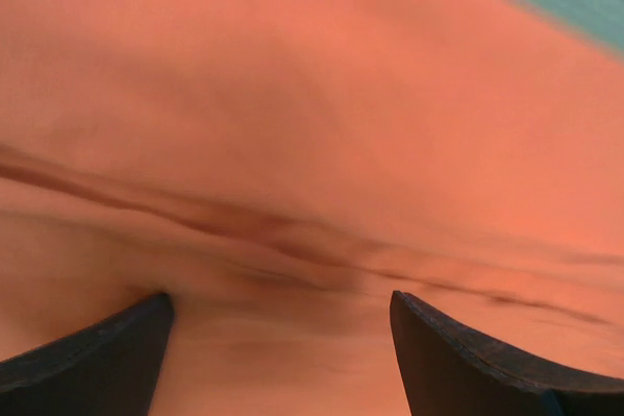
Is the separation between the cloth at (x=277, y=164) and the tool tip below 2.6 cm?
no
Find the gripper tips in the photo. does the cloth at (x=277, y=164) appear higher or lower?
higher
